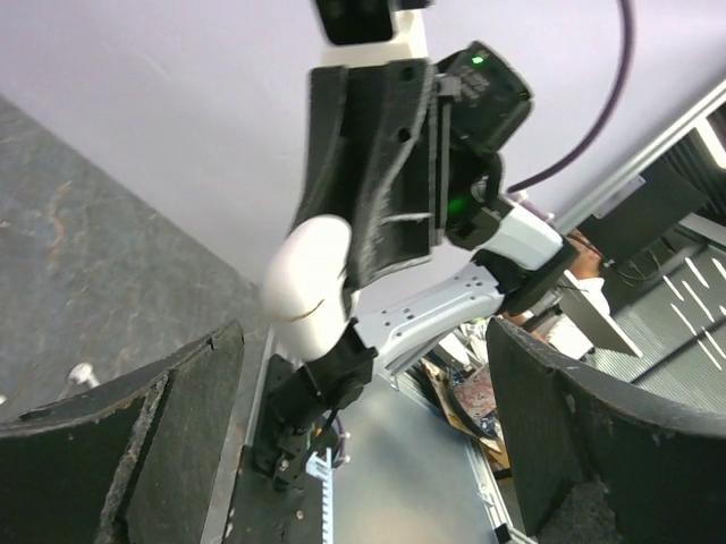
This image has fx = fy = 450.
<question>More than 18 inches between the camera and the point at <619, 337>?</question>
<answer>yes</answer>
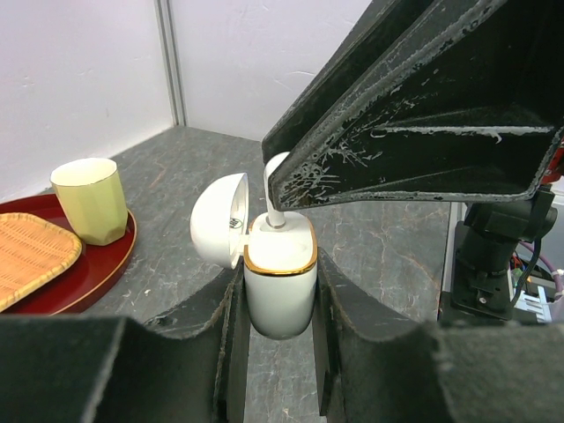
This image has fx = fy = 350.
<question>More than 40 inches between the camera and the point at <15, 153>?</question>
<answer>no</answer>
